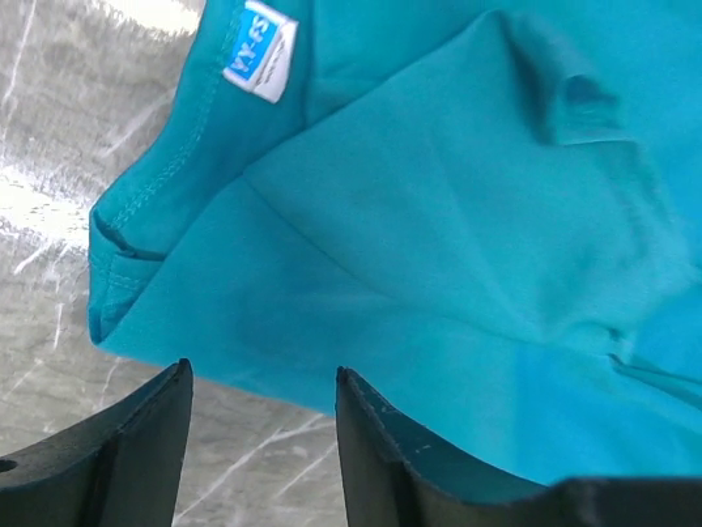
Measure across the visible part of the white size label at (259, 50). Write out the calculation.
True size ≈ 1.9 cm
Edges: (235, 43), (291, 61)
Size in pixels = √((291 − 235)² + (61 − 43)²) = 59 px
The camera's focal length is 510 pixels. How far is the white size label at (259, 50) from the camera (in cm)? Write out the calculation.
Depth = focal length × true size ÷ size in pixels = 510 × 1.9 ÷ 59 = 16.4 cm
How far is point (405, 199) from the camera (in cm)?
18.6
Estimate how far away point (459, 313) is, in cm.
20.9
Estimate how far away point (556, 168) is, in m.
0.197
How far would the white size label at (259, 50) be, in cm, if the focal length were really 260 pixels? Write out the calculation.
Depth = focal length × true size ÷ size in pixels = 260 × 1.9 ÷ 59 = 8.4 cm
